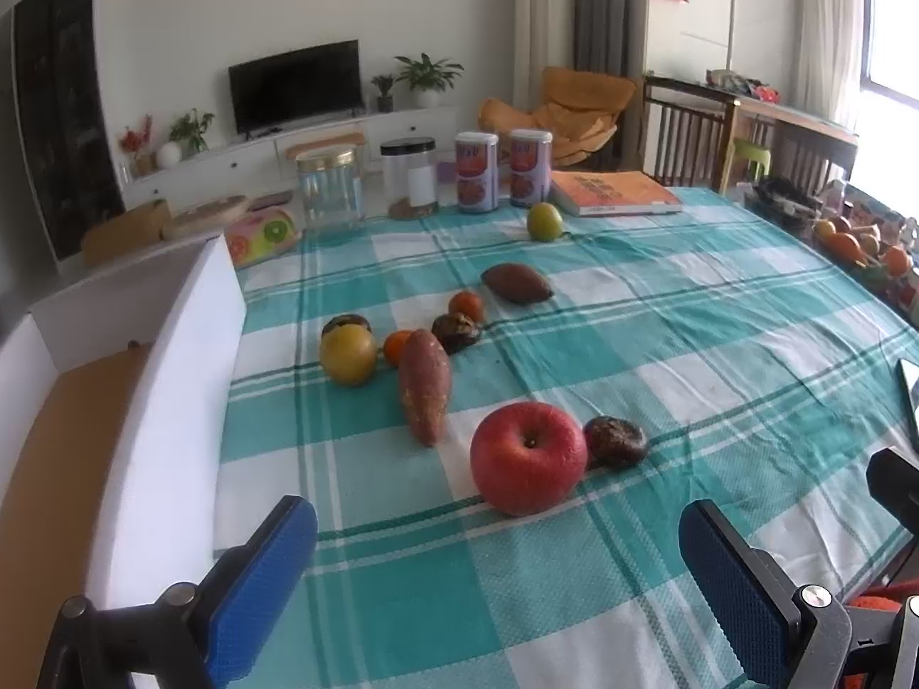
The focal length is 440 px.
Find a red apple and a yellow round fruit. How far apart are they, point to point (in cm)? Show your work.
Red apple: at (526, 451), depth: about 23.7 cm
Yellow round fruit: at (348, 352), depth: about 32.7 cm
Difference across the image: about 14.3 cm
Depth difference = 32.7 - 23.7 = 9.0 cm
Distance = sqrt(difference across the image^2 + depth difference^2) = sqrt(14.3^2 + 9.0^2) = 16.9 cm
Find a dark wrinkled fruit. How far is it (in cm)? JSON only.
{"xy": [617, 442], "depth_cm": 27.3}
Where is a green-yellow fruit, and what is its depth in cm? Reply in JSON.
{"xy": [545, 224], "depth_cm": 54.4}
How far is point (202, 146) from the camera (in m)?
2.093
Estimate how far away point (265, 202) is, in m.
2.266
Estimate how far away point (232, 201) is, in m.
2.205
